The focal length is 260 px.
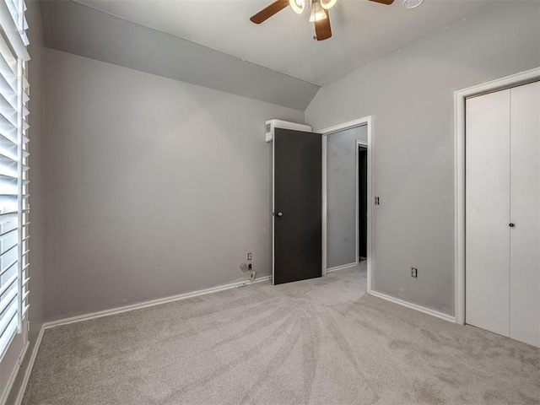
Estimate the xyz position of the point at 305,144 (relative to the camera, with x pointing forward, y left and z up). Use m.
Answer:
(3.57, -0.48, 0.79)

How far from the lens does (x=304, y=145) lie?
356 cm

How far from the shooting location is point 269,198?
3.64 m

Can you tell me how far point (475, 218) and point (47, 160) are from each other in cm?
378

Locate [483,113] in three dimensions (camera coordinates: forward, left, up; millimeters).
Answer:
(2236, -1829, 764)

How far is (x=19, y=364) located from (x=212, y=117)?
266cm

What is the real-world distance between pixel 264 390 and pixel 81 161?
2434mm

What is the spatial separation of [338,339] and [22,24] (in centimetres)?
273

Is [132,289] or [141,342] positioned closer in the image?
[141,342]

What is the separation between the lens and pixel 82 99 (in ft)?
7.90

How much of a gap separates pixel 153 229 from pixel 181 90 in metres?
1.58

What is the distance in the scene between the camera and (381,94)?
9.57 feet

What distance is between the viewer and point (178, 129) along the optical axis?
2910 millimetres

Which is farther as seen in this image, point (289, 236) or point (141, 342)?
point (289, 236)

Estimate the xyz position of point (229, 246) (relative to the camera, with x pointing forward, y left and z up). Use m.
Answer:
(3.27, 0.51, -0.56)

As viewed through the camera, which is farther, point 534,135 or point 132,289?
point 132,289

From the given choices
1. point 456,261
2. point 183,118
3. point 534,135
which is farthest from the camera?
point 183,118

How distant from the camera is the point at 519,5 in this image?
6.52 ft

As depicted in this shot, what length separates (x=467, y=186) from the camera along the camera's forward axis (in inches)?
91.7

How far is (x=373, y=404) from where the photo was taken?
56.3 inches

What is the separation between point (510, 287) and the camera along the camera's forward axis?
2100 mm

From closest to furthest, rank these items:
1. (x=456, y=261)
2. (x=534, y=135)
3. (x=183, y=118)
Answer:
(x=534, y=135) → (x=456, y=261) → (x=183, y=118)

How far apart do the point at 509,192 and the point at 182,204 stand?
304cm
